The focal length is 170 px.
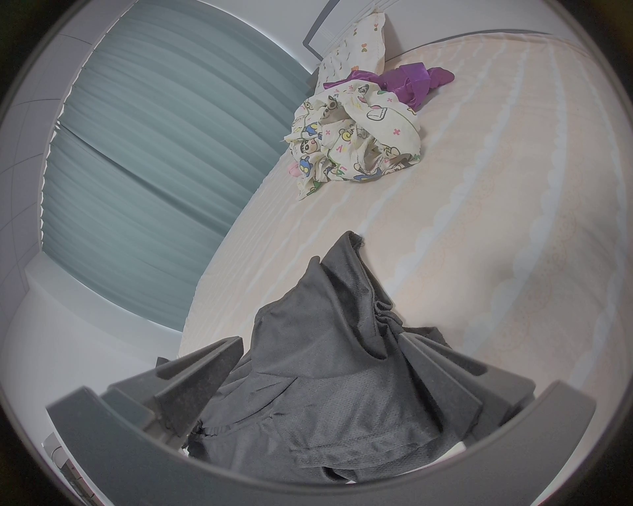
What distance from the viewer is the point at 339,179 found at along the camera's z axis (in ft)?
0.956

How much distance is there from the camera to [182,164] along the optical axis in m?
1.090

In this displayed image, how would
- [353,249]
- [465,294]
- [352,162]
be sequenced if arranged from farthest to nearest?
[352,162]
[353,249]
[465,294]

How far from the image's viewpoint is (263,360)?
0.181 meters

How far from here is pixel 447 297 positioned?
0.102 meters

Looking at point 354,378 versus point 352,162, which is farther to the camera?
point 352,162

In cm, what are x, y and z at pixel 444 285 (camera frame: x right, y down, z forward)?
(9.5, 2.3, 10.7)

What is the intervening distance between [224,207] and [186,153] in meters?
0.571

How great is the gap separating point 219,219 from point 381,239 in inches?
63.81

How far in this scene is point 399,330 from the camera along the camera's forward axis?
10.8 cm

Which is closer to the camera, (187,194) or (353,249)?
(353,249)

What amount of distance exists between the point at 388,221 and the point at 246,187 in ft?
4.918

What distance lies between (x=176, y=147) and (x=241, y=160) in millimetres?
571

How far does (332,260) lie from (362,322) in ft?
0.239

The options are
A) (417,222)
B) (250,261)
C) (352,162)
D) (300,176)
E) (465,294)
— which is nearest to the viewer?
(465,294)

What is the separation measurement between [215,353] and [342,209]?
0.751 ft

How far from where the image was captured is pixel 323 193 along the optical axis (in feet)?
1.037

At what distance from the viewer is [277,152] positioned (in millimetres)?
1323

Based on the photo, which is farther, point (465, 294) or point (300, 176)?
point (300, 176)

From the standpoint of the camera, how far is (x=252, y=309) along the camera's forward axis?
31.1cm

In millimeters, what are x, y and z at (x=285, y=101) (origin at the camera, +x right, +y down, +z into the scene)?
(-254, -1271, 1128)

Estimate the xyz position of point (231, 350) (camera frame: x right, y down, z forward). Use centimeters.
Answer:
(-4.5, 5.1, 7.8)

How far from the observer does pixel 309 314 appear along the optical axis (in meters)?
0.159
